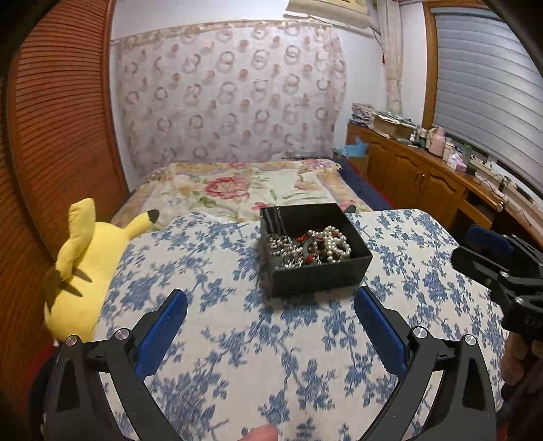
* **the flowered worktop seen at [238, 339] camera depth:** 21cm.
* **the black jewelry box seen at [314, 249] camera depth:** 31cm.
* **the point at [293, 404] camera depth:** 15cm.
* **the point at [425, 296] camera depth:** 24cm.
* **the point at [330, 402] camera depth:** 15cm.
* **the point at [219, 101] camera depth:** 167cm.
